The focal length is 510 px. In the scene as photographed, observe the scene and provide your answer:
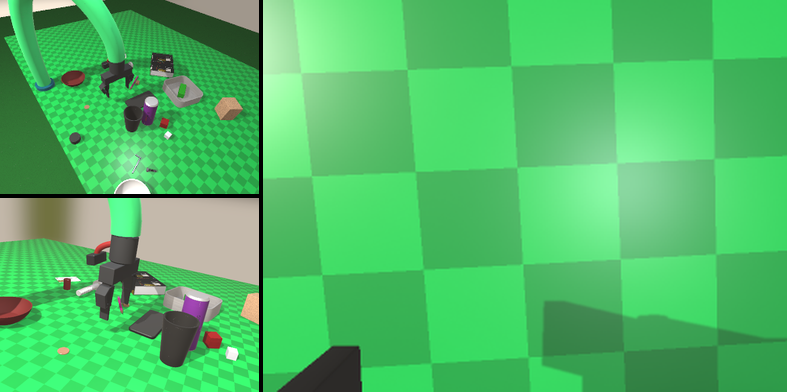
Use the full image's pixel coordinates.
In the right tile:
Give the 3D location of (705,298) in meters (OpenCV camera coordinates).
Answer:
(0.058, 0.033, 0.158)

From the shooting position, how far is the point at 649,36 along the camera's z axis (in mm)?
147

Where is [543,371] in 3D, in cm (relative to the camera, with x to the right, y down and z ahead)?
(0.7, 5.7, 16.8)

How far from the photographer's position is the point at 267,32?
15.9cm

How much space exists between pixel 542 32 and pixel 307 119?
74 mm

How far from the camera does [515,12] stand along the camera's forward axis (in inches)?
5.93

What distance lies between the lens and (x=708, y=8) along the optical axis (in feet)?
0.472

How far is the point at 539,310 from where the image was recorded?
164mm

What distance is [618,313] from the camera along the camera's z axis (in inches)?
6.38

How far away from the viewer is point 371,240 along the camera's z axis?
16.6 centimetres

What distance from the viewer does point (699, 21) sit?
5.70 inches

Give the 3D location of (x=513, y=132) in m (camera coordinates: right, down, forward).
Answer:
(-0.003, -0.019, 0.156)

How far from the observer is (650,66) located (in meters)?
0.149
